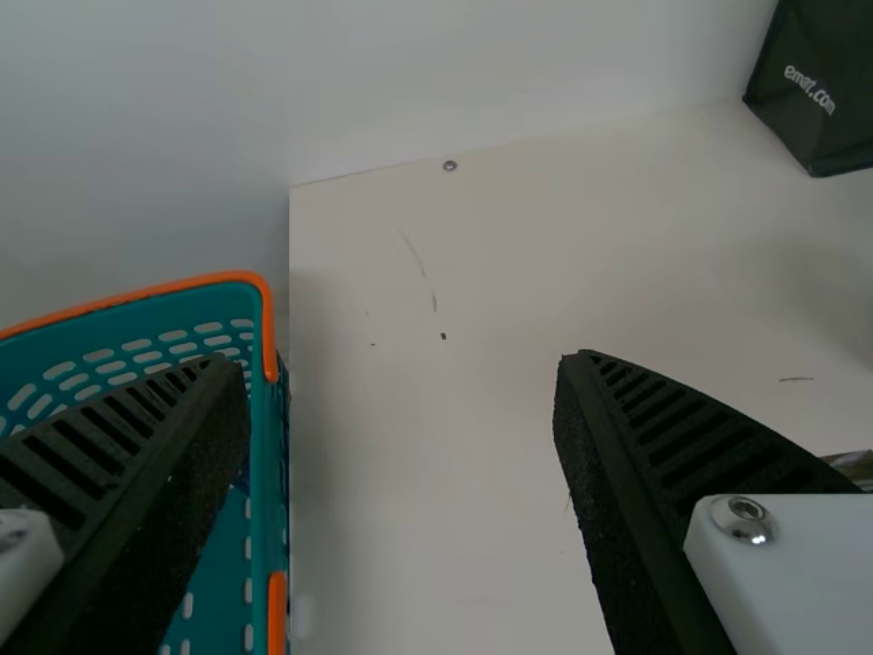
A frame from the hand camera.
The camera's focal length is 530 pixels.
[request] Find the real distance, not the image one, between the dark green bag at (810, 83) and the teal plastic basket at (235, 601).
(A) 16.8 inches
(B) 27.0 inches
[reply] (B) 27.0 inches
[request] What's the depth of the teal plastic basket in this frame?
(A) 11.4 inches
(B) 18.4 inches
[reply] (B) 18.4 inches
